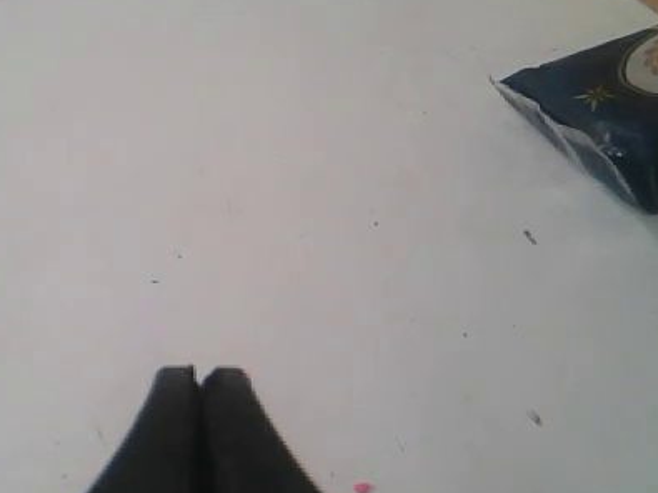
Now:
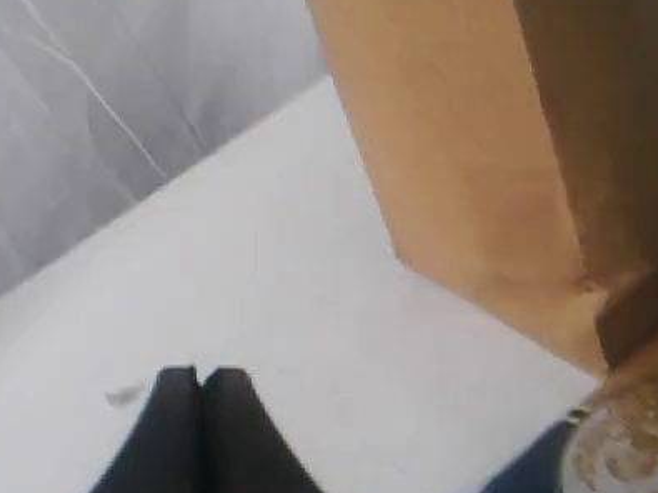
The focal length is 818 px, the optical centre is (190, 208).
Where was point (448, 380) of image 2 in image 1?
[539, 16]
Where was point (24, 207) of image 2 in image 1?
out of view
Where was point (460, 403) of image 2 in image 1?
[542, 33]
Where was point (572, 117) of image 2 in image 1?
out of view
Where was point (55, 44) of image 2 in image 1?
out of view
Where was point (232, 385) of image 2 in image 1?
on the gripper
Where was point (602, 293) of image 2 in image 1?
out of view
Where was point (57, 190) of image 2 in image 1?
out of view
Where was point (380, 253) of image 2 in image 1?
out of view
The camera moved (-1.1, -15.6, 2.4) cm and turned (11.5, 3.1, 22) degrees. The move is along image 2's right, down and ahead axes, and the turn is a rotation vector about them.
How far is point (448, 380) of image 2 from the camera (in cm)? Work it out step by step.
In image 1: (539, 16)
Lens distortion: small
Corrected for the turn = (539, 16) rotated by (-11.5, -3.1, -22) degrees = (415, 81)
Disparity in y = 81 − 380 = -299 px
Pixels from centre = 81 − 208 = -127 px
Depth = (focal length × move down − pixels from centre × move ahead) / disparity = (818 × (-15.6) − (-127) × 2.4) / (-299) = (-12760.8 − (-304.8)) / (-299) = -12456 / (-299) = 41.7 cm
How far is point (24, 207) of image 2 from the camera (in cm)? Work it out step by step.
In image 1: out of view, so can't triangulate
Estimated depth ≈ 77.2 cm
